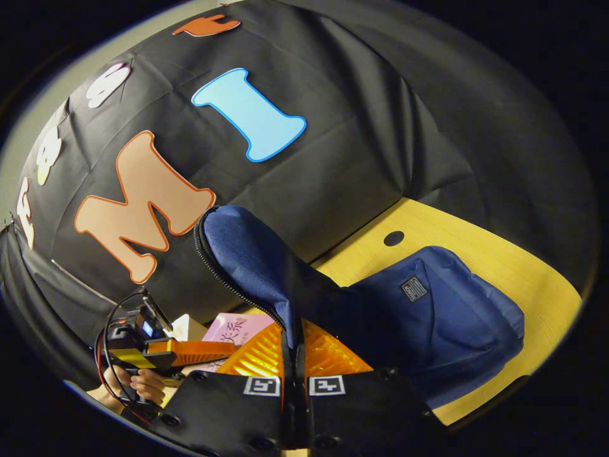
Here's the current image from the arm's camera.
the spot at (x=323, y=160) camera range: 0.44 meters
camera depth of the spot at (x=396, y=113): 0.43 meters
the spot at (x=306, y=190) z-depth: 0.46 meters
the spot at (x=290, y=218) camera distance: 0.48 meters
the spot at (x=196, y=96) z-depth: 0.34 meters
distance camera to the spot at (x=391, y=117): 0.43 meters
